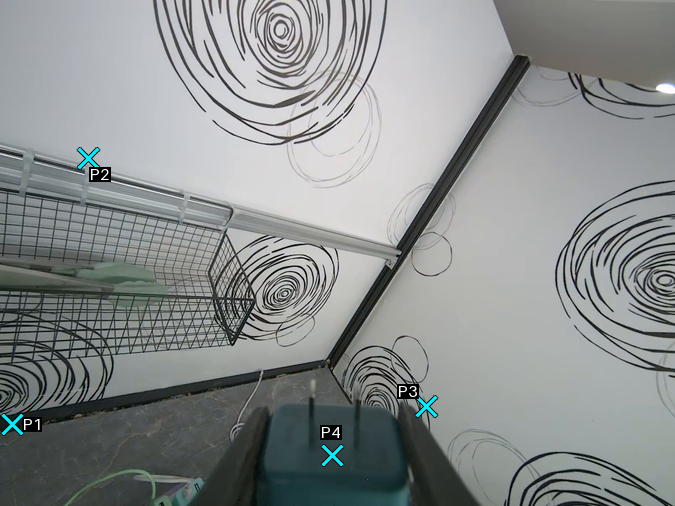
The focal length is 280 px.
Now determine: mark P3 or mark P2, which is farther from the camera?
mark P3
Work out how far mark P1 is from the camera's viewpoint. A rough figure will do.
approx. 449 mm
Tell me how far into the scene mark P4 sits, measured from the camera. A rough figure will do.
approx. 73 mm
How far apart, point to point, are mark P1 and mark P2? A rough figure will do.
approx. 445 mm
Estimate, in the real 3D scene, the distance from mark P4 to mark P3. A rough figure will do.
approx. 785 mm
